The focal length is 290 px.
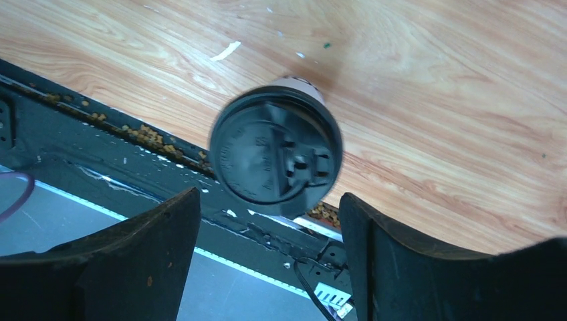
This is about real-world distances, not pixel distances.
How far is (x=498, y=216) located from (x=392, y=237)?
12.37 inches

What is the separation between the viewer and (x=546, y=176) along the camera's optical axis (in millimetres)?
284

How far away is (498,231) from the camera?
0.322m

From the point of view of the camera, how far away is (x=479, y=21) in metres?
0.232

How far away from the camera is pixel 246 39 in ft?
0.870

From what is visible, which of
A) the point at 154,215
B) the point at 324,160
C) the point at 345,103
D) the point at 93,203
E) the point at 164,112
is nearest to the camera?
the point at 154,215

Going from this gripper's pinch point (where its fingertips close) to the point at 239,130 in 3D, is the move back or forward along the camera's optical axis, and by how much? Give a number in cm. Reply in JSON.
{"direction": "forward", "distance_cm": 2.5}

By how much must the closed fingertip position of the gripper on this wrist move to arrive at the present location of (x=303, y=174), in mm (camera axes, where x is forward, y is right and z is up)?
(32, 21, 8)

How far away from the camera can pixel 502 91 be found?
0.834ft

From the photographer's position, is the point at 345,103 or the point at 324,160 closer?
the point at 324,160

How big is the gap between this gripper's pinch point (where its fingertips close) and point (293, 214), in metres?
0.053

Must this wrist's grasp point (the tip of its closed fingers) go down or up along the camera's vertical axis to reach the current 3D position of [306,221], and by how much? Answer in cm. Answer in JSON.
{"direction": "down", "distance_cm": 6.0}

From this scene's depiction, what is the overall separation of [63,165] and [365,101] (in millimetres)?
376

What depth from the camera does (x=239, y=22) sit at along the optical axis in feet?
0.851

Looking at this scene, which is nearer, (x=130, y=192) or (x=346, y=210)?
(x=346, y=210)

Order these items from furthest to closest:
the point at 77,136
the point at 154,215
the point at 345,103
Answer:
the point at 77,136, the point at 345,103, the point at 154,215

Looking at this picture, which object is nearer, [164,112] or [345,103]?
[345,103]

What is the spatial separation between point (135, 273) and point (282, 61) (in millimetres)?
230

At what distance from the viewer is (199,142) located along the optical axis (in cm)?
32.3

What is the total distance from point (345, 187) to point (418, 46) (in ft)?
0.518

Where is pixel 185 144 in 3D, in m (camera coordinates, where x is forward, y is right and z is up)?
(0.350, -0.116, 0.017)

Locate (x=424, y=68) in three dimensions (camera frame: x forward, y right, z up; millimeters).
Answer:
(255, 129, 81)

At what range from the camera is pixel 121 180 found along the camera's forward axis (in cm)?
36.4

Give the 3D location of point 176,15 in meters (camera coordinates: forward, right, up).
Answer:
(0.265, -0.097, 0.133)

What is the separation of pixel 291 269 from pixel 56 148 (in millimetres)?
339

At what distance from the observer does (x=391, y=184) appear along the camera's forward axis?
1.032 feet

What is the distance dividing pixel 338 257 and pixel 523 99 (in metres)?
0.258
